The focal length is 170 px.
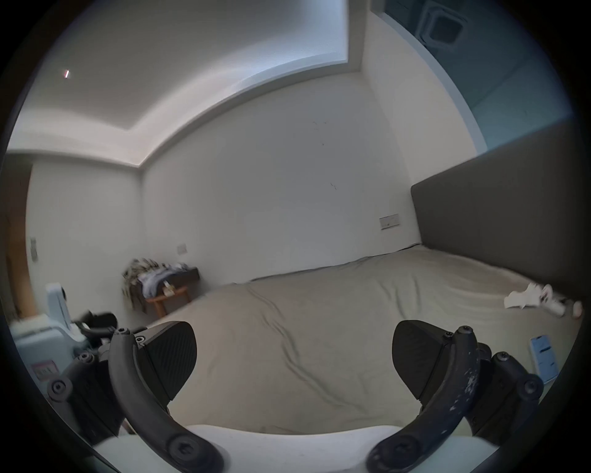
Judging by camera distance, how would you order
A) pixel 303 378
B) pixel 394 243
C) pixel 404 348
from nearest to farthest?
pixel 404 348 → pixel 303 378 → pixel 394 243

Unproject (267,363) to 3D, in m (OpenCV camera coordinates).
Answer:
(-0.087, 0.389, 0.445)

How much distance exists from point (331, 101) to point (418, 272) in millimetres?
1607

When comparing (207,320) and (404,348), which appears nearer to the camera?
(404,348)

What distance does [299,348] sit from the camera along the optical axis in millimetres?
494

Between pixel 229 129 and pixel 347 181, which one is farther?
pixel 229 129

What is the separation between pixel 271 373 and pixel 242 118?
2.03 metres

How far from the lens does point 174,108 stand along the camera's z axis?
132.9 cm

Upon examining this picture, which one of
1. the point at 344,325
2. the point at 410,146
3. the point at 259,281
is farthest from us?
the point at 259,281

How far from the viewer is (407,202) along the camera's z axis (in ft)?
4.18

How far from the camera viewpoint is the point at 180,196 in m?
1.74

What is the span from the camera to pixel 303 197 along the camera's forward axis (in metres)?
1.46

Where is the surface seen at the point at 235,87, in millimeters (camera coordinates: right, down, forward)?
(-661, -1640, 1381)

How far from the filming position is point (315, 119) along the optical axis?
136.7 cm

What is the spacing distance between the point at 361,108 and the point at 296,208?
115.0cm

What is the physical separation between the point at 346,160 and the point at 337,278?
0.97 m

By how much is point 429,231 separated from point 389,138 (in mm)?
873

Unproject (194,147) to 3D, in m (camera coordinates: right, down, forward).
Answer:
(-1.177, -1.045, 1.648)

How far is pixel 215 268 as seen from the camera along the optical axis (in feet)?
5.64

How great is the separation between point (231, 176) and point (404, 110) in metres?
1.63

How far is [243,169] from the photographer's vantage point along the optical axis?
5.078 feet

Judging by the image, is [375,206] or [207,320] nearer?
[207,320]

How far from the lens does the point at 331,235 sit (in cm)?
144.4
